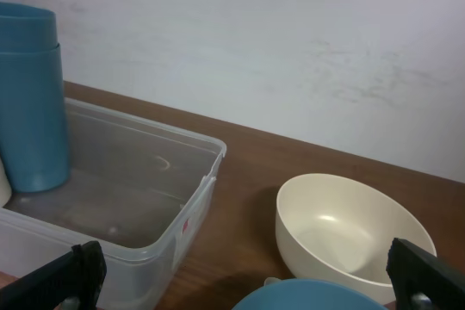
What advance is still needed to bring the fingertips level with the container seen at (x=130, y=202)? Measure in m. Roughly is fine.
About 0.23 meters

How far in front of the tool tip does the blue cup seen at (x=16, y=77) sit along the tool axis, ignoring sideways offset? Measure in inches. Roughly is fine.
About 8 inches

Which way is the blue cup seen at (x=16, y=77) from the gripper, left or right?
Left

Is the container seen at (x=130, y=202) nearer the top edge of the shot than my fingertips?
Yes

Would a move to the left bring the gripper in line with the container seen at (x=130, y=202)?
Yes

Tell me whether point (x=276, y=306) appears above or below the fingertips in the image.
Below

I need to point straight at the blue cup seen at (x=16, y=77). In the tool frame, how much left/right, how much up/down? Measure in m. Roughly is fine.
0.21 meters left / 0.03 meters up

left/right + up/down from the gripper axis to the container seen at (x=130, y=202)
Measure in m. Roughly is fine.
0.14 meters left / 0.13 meters down

